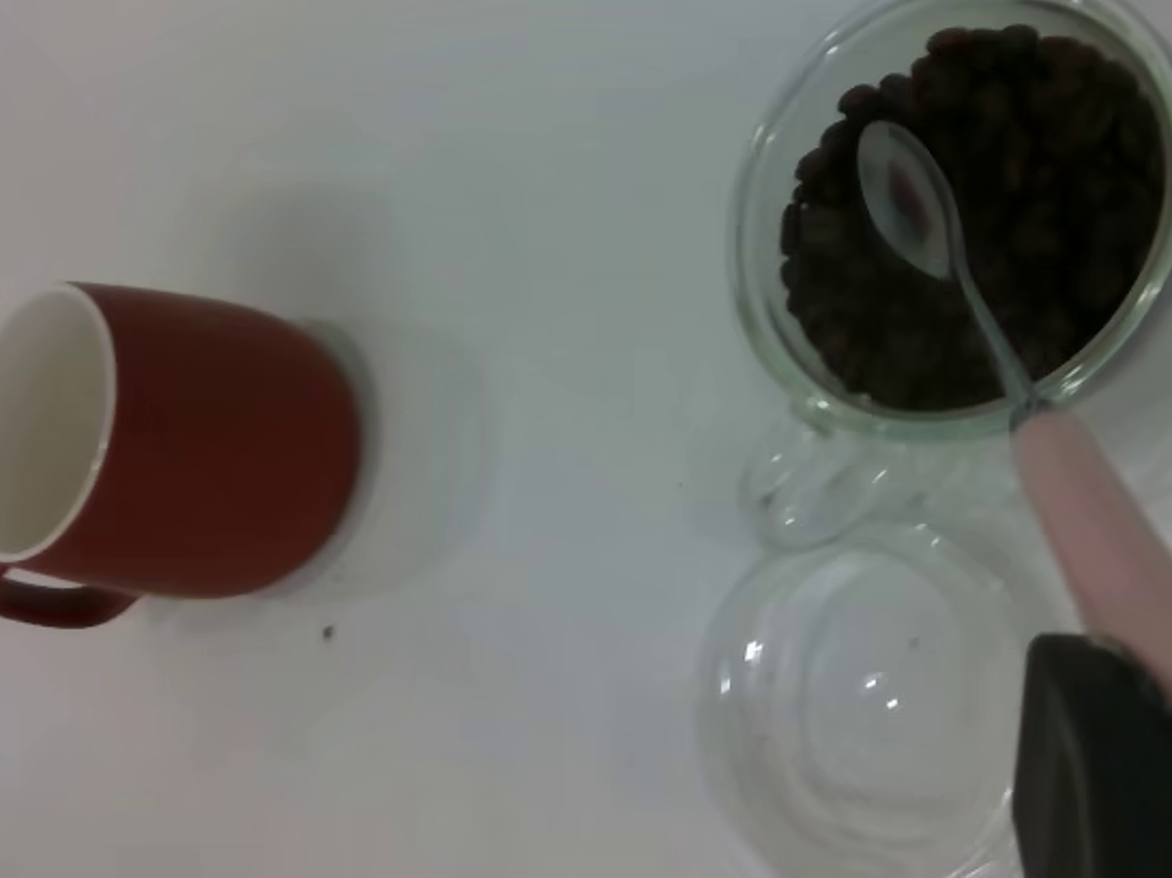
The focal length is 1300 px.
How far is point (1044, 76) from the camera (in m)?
0.236
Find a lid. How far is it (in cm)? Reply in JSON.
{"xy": [863, 657], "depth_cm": 31.0}
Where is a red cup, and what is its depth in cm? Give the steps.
Location: (172, 436)
Edges: (169, 295), (169, 595)
Span in pixels = 595 − 295 = 300 px
Physical span ≈ 8.8 cm
Distance = focal length × physical span ÷ span in pixels = 1300 × 8.8 ÷ 300 = 38.1 cm
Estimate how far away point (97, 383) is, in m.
0.382
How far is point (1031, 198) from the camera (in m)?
0.235
